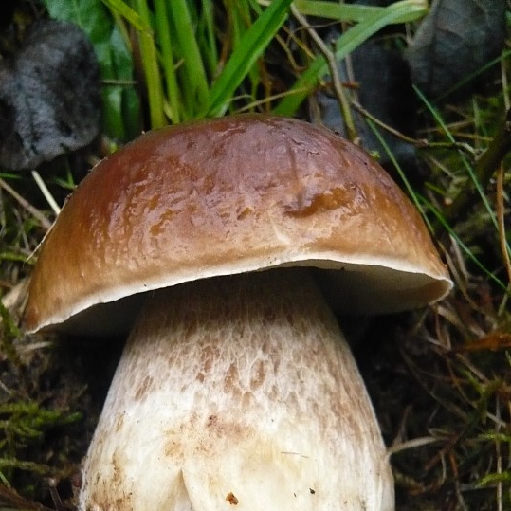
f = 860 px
> Tell me the distance from the viewpoint to the brown mushroom cap near x=233, y=222. Reply in plain English.
In this image, the depth of the brown mushroom cap near x=233, y=222 is roughly 18.5 cm.
> Say the depth of the fallen leaf near x=35, y=97. Reply in plain English.
The photo places the fallen leaf near x=35, y=97 at a depth of 24.9 cm.
